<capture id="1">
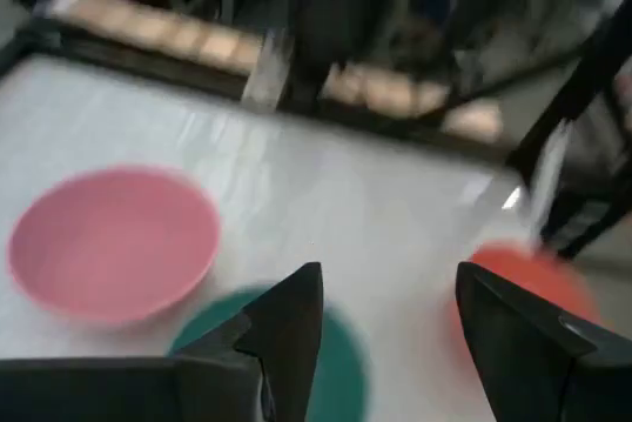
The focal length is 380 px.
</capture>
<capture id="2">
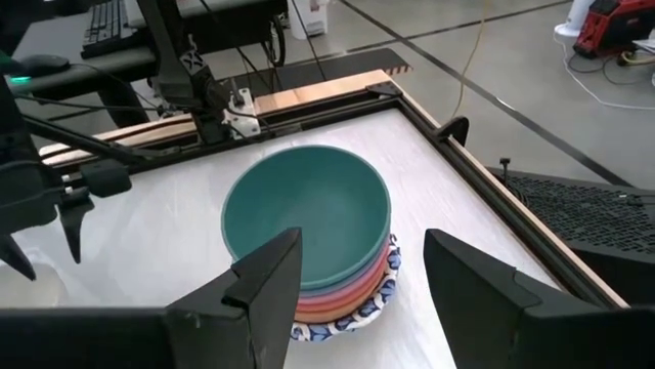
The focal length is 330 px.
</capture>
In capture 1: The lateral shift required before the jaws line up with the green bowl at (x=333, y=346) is three centimetres left.
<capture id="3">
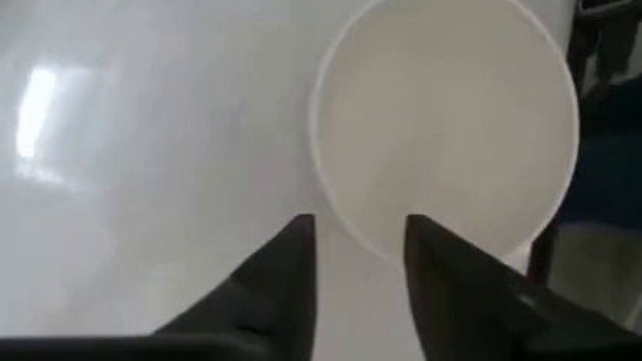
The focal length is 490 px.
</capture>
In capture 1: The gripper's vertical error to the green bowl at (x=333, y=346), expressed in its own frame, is sixteen centimetres down.
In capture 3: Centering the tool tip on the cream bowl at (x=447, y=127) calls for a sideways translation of eight centimetres right.
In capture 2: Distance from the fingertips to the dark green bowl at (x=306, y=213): twenty-six centimetres.
